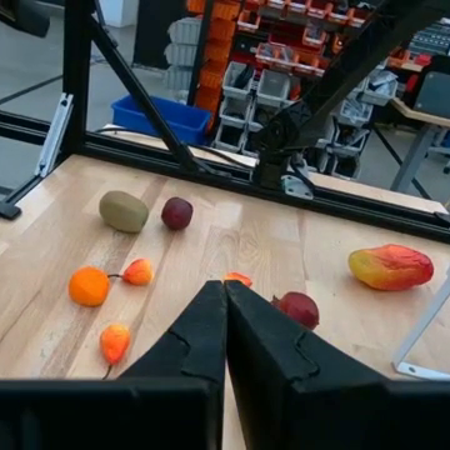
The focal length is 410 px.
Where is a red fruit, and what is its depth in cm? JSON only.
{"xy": [178, 210], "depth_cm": 57.2}
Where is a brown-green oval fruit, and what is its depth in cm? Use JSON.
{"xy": [123, 210], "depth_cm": 54.8}
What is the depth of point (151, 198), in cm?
66.0
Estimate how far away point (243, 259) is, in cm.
56.2
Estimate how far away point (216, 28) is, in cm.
244.9
